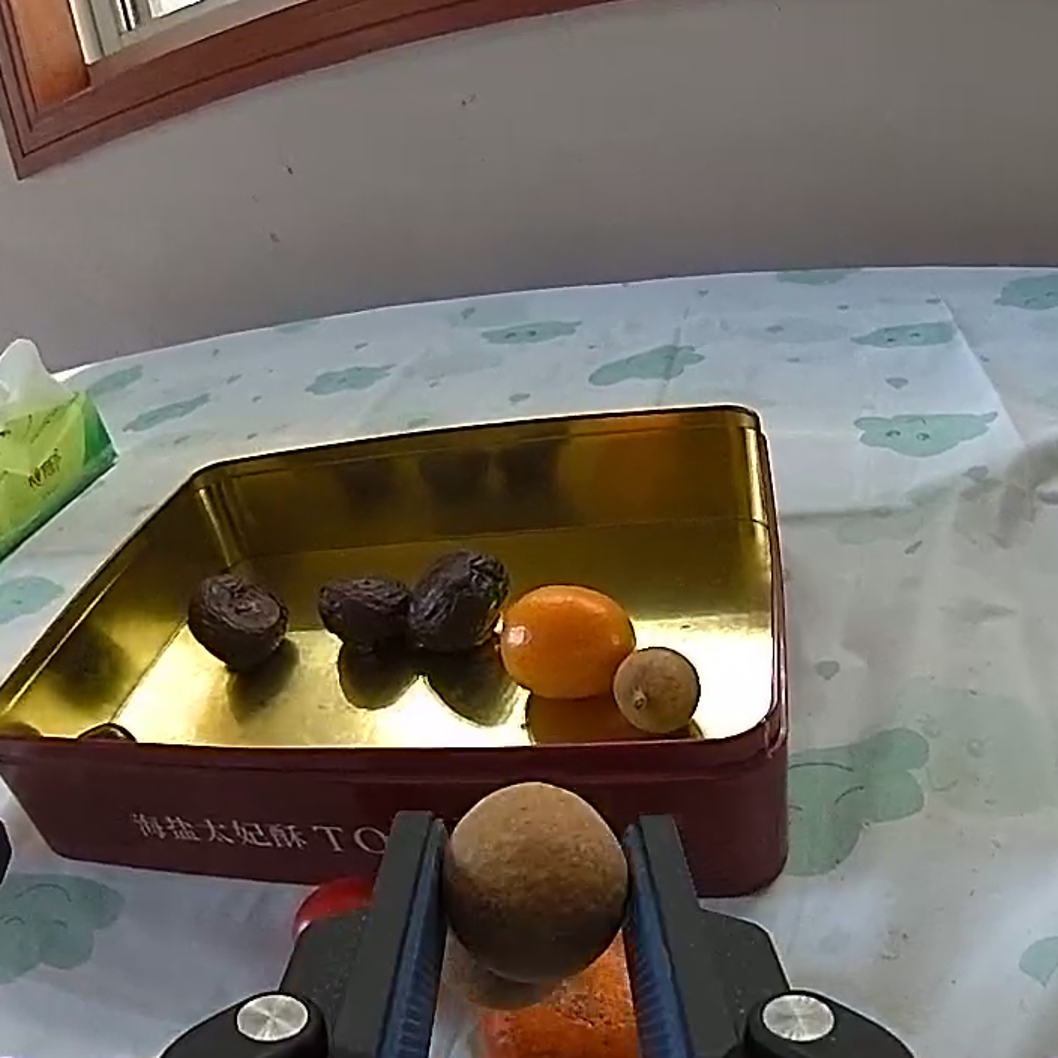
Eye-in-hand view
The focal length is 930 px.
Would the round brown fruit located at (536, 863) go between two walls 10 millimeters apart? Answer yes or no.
No.
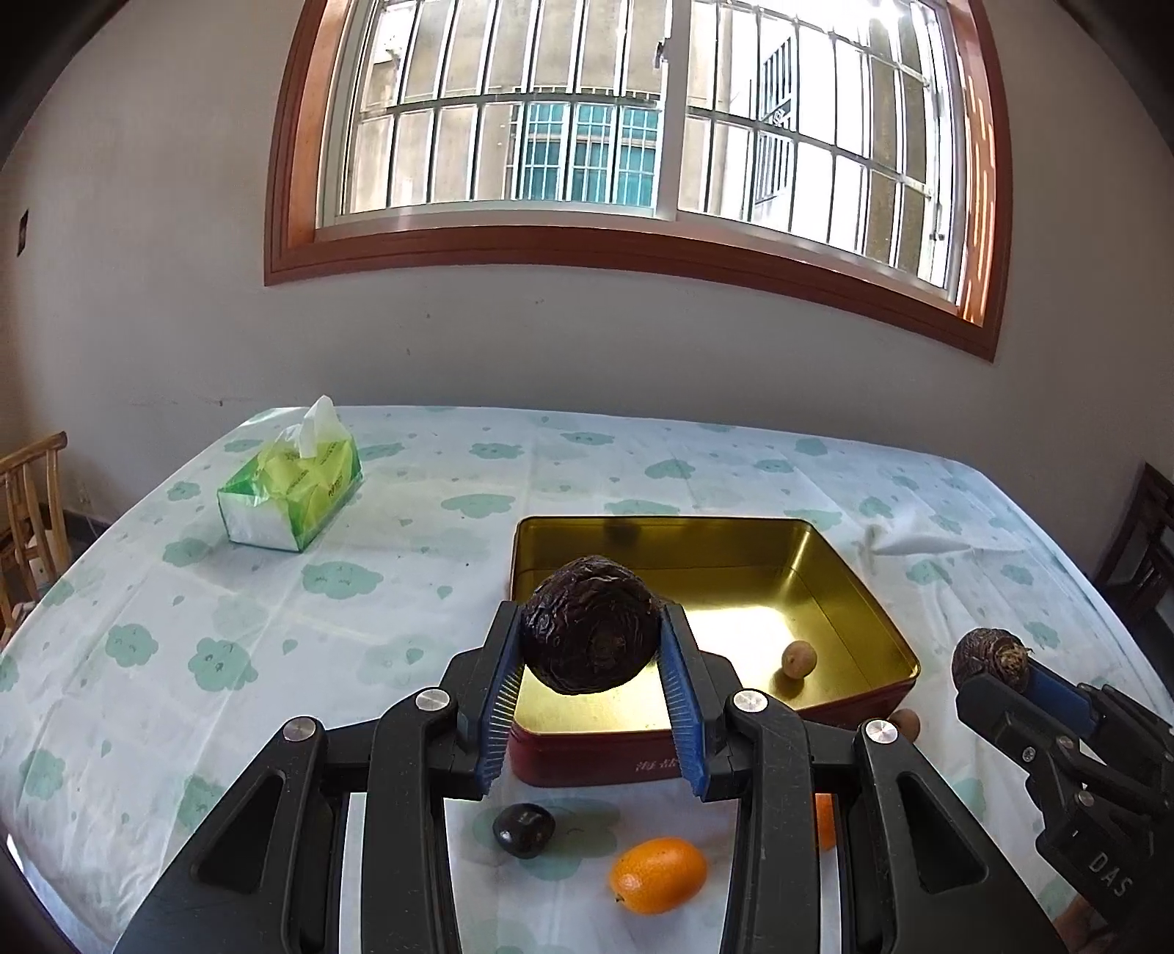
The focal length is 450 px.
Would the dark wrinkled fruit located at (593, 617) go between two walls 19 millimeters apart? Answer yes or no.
No.
